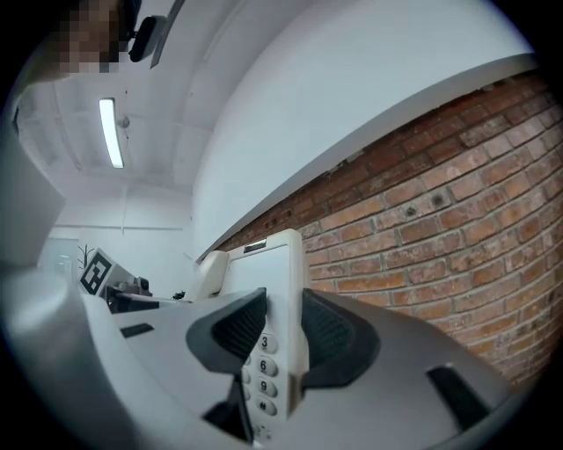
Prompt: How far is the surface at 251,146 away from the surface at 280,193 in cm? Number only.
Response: 37.3

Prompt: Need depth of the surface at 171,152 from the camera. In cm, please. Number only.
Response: 177.3

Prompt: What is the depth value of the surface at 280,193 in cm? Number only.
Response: 55.5

